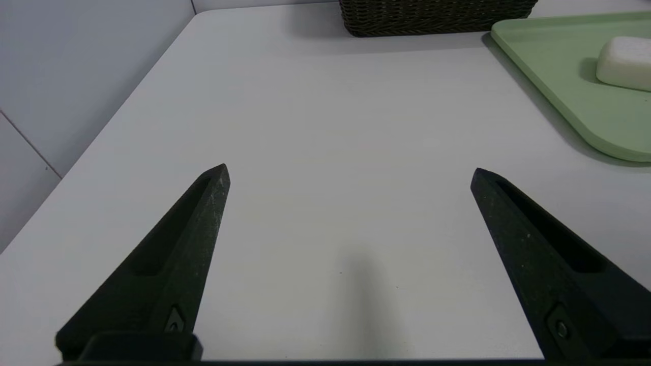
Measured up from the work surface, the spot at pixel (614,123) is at zero centimetres.
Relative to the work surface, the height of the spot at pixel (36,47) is eight centimetres.
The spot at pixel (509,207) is ten centimetres above the work surface.
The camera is eighteen centimetres above the work surface.
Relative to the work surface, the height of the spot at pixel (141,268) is eleven centimetres.
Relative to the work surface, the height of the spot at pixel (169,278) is eleven centimetres.
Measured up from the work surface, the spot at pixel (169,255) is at eleven centimetres.
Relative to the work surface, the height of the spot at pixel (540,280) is ten centimetres.
